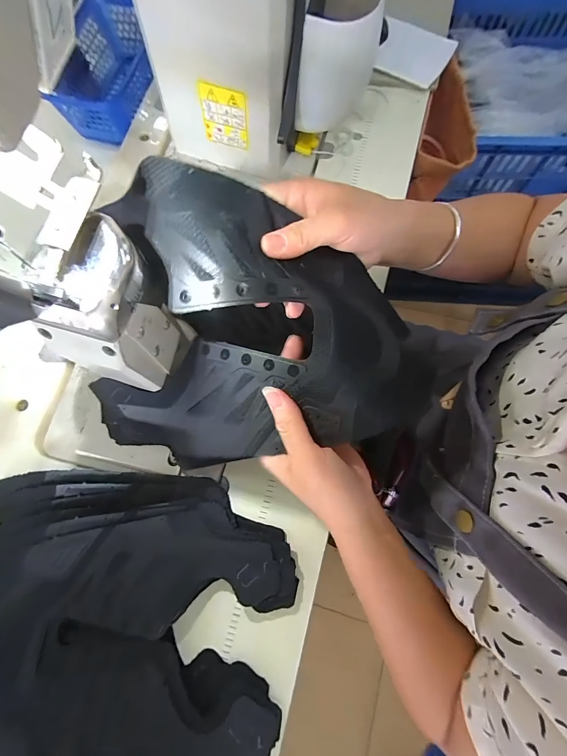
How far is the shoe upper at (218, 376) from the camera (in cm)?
24.5
